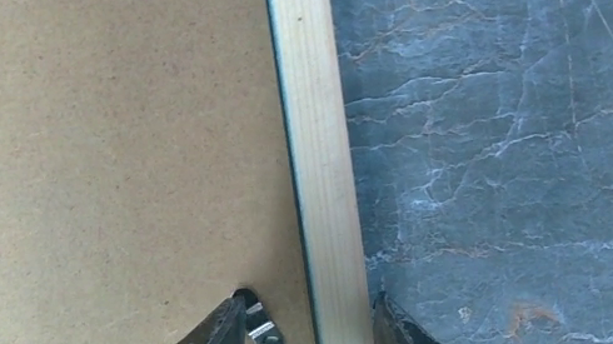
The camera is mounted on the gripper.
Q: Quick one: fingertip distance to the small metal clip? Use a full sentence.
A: Measured from the fingertips, the small metal clip is 23 mm away.
